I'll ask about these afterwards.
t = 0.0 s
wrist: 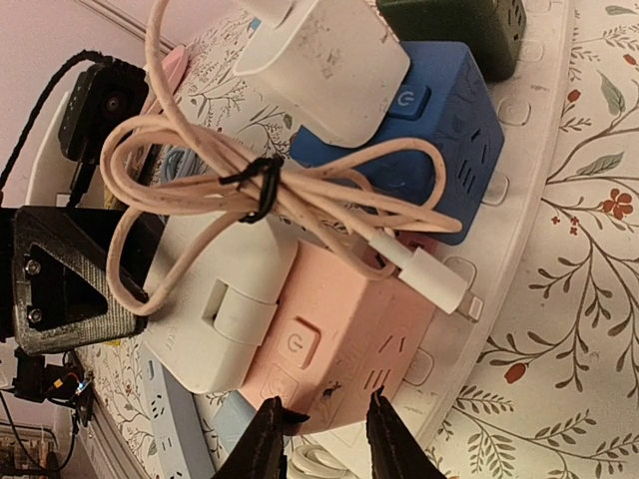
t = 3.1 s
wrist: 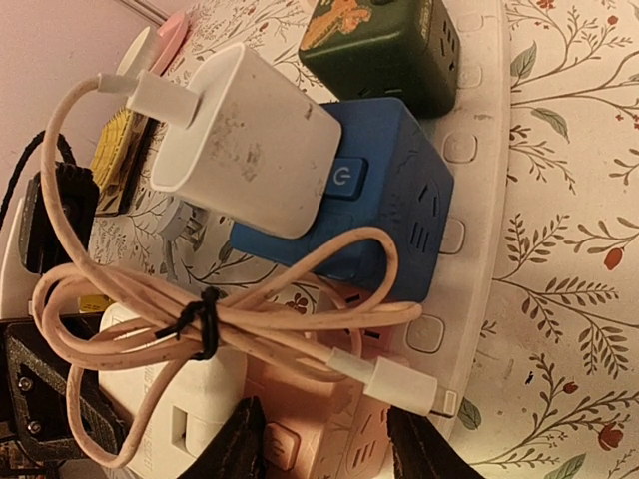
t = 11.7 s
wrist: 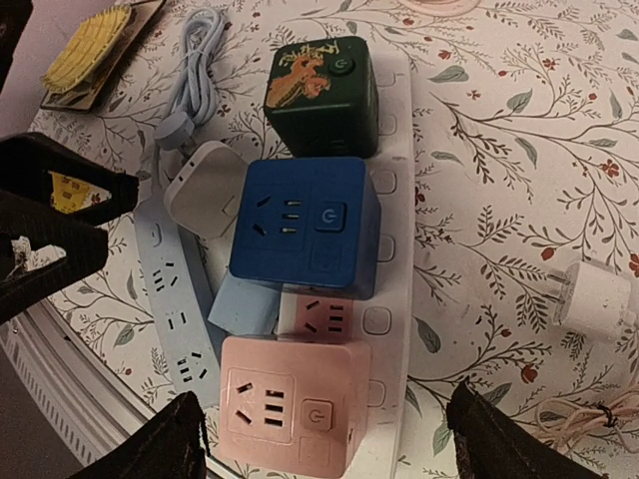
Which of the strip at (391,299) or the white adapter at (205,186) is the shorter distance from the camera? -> the strip
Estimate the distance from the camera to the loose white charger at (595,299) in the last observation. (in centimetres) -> ~15.3 cm
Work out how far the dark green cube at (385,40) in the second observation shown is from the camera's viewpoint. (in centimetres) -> ~11.0 cm
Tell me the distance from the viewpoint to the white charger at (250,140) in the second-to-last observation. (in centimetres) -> ~7.8 cm
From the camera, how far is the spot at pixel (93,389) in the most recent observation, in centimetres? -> ~25.8 cm
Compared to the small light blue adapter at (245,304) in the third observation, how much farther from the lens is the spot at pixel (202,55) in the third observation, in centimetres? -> ~9.2 cm
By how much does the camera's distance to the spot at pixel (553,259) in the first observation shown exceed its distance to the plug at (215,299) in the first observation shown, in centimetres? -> ~3.2 cm
